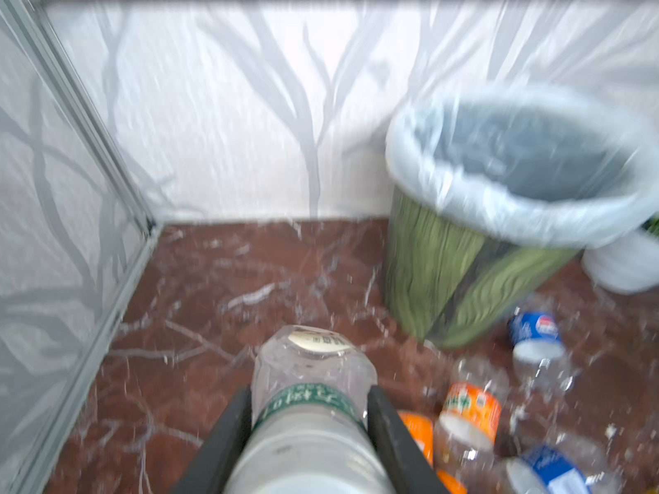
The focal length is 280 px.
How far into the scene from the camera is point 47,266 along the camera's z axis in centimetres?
39.5

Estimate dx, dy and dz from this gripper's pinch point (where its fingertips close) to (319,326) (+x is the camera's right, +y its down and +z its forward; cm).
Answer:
(-0.9, 7.0, 35.7)

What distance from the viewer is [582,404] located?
0.40m

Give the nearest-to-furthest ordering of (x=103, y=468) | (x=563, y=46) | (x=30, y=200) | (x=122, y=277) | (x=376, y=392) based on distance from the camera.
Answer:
(x=376, y=392), (x=103, y=468), (x=30, y=200), (x=563, y=46), (x=122, y=277)

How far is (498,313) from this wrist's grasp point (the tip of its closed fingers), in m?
0.35

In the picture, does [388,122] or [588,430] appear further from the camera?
[388,122]

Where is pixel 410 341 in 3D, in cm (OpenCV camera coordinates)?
(12.5, 13.8, 44.5)

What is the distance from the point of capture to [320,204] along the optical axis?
63.5cm

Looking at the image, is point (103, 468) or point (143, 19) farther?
point (143, 19)

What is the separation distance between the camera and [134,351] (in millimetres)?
408

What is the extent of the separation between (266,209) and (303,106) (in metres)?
0.23

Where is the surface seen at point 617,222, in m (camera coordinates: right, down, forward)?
(0.224, -0.018, 0.235)

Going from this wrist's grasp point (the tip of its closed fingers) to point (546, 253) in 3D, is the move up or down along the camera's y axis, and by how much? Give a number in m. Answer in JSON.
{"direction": "up", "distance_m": 0.045}

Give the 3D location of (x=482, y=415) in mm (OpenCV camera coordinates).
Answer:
(171, 179, 329)

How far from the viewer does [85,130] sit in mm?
443

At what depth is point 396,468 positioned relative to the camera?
0.216 feet

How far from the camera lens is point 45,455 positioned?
0.33 m

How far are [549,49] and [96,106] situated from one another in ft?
2.45

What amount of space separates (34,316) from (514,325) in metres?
0.70

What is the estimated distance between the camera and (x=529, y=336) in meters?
0.41

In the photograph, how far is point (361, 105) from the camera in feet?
1.62

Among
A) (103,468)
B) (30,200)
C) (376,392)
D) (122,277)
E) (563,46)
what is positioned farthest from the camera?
(122,277)

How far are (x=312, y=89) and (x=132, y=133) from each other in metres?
0.34

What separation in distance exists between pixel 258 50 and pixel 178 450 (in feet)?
1.75

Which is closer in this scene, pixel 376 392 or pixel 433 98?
pixel 376 392

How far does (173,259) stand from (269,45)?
39.5cm

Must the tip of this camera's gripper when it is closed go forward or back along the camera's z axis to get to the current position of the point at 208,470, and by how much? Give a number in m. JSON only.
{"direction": "back", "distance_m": 0.034}
